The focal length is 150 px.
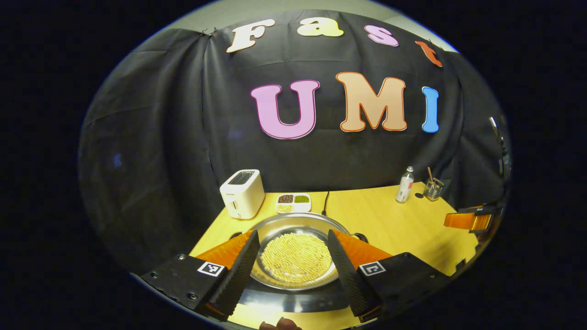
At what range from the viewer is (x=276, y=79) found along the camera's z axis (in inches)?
20.08

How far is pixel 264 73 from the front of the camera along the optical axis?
504 millimetres

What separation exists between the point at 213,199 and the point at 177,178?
26.9 centimetres

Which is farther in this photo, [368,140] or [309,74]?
[368,140]

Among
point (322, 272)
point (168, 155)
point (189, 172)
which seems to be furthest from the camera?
point (189, 172)

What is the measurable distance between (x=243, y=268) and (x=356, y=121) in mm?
629

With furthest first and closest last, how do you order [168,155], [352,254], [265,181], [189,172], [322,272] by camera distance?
[265,181]
[189,172]
[168,155]
[322,272]
[352,254]

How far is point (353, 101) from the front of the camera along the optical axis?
50.1 centimetres

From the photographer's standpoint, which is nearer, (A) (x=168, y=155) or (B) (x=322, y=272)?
(B) (x=322, y=272)

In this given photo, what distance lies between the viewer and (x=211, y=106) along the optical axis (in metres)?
0.591

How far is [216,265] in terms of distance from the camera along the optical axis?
6.4cm

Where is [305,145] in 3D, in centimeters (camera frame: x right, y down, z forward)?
(4.8, -10.7, 63.2)

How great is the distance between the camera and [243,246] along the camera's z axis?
10.3 cm

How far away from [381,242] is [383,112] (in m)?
0.571

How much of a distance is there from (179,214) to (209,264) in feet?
2.255

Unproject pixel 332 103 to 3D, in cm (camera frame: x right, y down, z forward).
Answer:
(15.3, -29.2, 52.6)

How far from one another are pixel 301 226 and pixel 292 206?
20.5 centimetres

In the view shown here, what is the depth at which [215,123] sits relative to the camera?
0.626m

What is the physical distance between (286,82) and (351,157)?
0.471 metres

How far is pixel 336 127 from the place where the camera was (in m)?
0.573

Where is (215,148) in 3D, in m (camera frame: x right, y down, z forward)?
(-0.414, -0.115, 0.689)

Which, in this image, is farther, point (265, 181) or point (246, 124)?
point (265, 181)

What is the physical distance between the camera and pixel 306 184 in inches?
29.03
